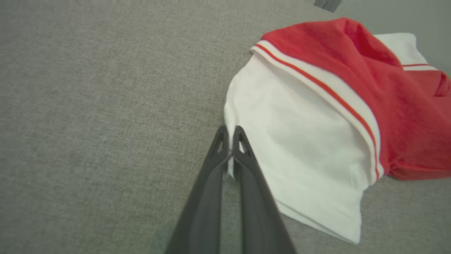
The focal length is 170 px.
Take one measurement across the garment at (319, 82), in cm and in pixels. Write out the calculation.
Real size ≈ 14.9 cm
Edge pixels: (280, 29), (385, 174)
Size in pixels = √((385 − 280)² + (174 − 29)²) = 179 px
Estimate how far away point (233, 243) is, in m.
0.099
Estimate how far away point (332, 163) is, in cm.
12.2
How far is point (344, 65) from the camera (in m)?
0.126
